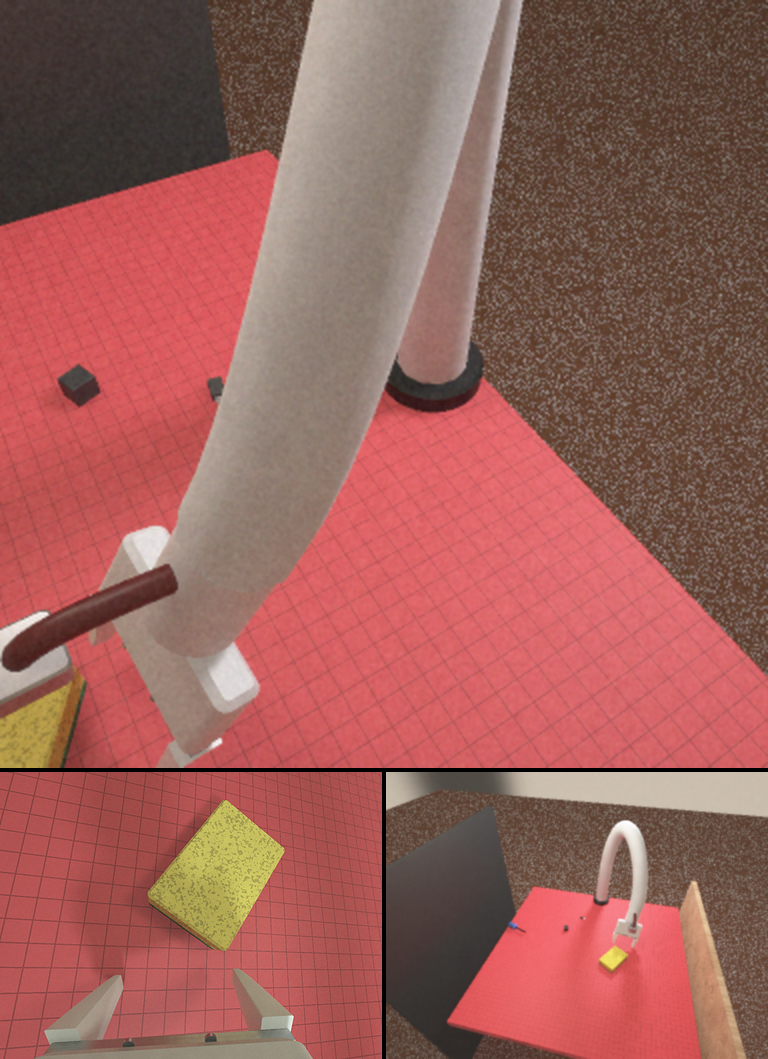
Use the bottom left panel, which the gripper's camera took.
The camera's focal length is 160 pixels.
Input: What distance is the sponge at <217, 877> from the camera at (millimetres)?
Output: 122
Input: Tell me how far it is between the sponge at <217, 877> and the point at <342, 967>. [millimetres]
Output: 175
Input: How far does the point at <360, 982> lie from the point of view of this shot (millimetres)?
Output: 173
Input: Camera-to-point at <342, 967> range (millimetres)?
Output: 171
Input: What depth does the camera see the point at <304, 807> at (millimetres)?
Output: 195
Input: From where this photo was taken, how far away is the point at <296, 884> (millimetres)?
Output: 174
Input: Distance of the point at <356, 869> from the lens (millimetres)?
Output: 198
